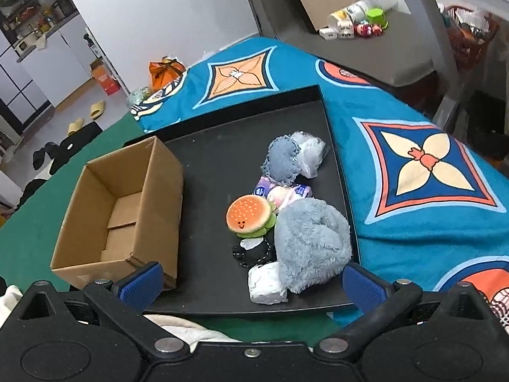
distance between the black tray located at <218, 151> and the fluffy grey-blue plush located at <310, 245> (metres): 0.27
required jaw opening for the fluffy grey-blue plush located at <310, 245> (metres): 0.08
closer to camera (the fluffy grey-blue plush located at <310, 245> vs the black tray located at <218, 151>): fluffy grey-blue plush
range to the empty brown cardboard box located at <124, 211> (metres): 0.45
